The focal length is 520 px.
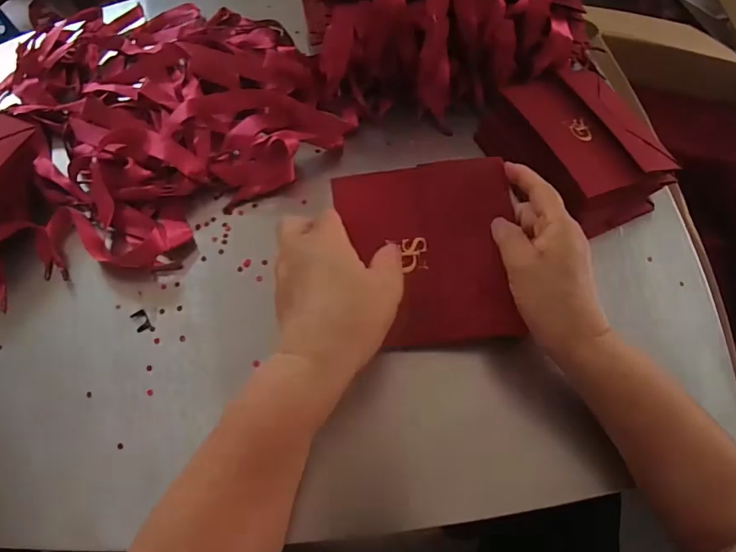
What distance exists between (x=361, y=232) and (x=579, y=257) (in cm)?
16.6

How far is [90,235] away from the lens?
40.5cm

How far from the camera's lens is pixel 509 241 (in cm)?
36.8

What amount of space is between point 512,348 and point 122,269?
0.34 meters

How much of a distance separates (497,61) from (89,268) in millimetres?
430

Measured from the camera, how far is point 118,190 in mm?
419

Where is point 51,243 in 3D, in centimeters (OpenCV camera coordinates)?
(-28.1, -3.9, 40.7)

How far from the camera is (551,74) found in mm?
480

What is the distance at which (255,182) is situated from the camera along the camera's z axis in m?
0.45

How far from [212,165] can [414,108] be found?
202mm

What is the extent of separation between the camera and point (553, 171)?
43.3cm

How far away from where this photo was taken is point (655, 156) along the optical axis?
42.4 centimetres

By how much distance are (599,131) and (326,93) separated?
0.847ft

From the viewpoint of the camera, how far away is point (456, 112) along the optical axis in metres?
0.50

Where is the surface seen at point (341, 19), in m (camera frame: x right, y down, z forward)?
(-0.013, -0.227, 0.418)

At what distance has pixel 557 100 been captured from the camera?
0.46m

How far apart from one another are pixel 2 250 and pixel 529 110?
0.52m

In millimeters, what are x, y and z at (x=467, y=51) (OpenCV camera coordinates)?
(102, -217, 462)
